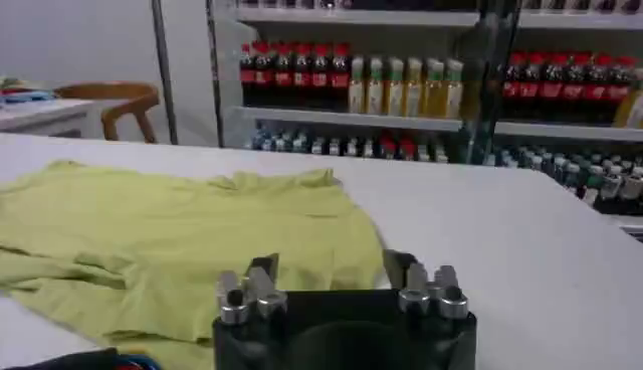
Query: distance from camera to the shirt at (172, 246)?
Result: Judging by eye, the shirt at (172, 246) is 330 mm from the camera.
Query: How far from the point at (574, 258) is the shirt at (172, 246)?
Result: A straight line from the shirt at (172, 246) to the point at (574, 258) would be 406 mm long.
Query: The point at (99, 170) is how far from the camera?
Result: The point at (99, 170) is at a depth of 513 mm.
